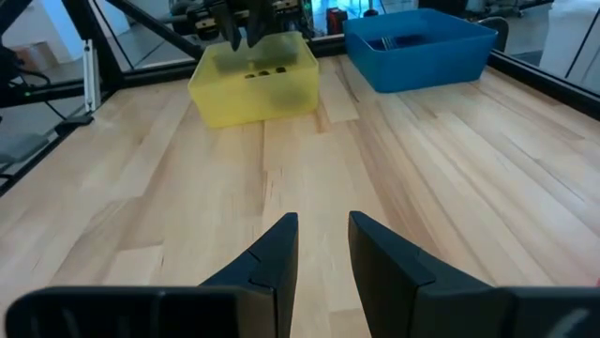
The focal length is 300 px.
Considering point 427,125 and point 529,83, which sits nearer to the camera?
point 427,125

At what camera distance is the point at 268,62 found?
0.642 m

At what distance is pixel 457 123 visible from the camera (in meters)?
0.380

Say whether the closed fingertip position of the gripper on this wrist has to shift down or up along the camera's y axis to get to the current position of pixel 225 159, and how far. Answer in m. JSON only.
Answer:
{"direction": "up", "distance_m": 0.033}

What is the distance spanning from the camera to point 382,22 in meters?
0.639

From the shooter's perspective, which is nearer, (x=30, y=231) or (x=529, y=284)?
(x=529, y=284)

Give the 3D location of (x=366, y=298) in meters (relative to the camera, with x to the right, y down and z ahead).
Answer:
(0.020, 0.036, 0.086)

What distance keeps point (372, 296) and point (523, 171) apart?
0.296 m

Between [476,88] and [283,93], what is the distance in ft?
0.954

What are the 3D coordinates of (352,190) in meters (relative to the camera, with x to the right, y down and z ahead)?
(0.055, 0.019, 0.305)

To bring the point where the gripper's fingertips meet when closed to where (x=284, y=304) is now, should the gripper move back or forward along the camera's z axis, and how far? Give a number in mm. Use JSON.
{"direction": "back", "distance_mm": 38}

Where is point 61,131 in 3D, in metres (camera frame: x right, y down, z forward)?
(-0.408, -0.067, 0.522)

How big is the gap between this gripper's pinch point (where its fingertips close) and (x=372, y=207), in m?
0.183

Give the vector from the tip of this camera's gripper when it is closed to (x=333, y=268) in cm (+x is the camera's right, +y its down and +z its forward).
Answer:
(1.7, 5.7, 12.5)

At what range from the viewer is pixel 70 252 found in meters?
0.283

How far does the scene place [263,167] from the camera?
355 mm

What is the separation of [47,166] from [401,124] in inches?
19.45

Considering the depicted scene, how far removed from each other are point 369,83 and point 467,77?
14.9 centimetres

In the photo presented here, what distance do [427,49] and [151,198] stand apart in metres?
0.419

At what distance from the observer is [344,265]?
0.771 feet

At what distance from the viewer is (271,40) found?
62.1 centimetres

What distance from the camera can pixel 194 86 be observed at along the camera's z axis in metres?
0.409

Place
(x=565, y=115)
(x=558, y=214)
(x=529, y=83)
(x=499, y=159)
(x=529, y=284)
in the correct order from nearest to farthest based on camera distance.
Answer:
(x=529, y=284), (x=558, y=214), (x=499, y=159), (x=565, y=115), (x=529, y=83)

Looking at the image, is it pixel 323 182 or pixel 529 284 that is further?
pixel 323 182

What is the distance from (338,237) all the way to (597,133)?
0.315 metres

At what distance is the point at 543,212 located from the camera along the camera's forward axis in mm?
251

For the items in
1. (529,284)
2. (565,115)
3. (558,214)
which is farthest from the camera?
(565,115)
